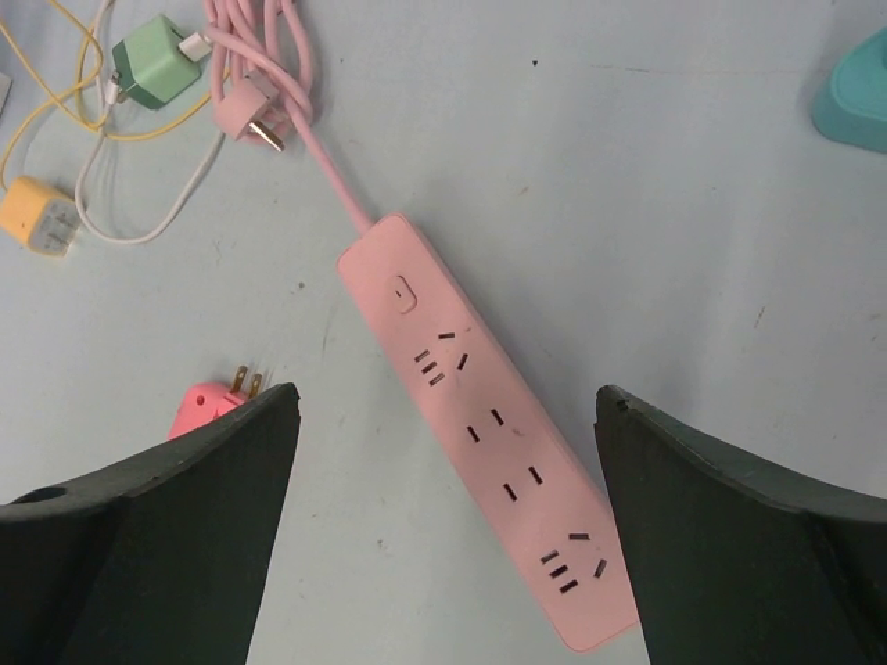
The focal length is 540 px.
Operator: Swinging the camera right or left would put the green plug at pixel <155, 69> farther from the centre of view. Which is it?
Robot: right
Operator: Which has less clearance from the photo's top edge, the yellow plug at pixel <38, 215> or the green plug at pixel <155, 69>?
Robot: the green plug
Operator: Which side of the green plug at pixel <155, 69> do I nudge, right or left, so it ends up closer to the middle of the image?
Robot: left
Operator: Which of the yellow plug at pixel <38, 215> or the green plug at pixel <155, 69> survives longer if the picture is cropped downward from its top?
Robot: the yellow plug
Operator: In a list sorted by decreasing x-coordinate, would an object exactly at the image centre come after or before the yellow plug at pixel <38, 215>?
Robot: before
